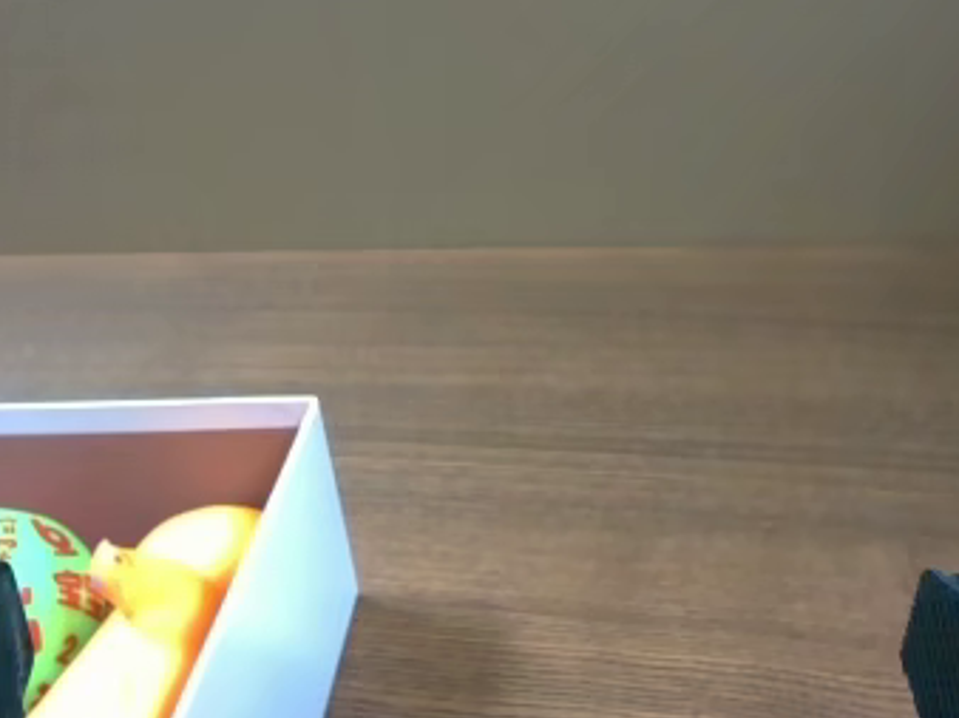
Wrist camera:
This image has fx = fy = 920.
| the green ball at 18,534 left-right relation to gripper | Left |
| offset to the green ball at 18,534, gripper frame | Left: 14.2 cm, down: 11.4 cm and forward: 14.3 cm |
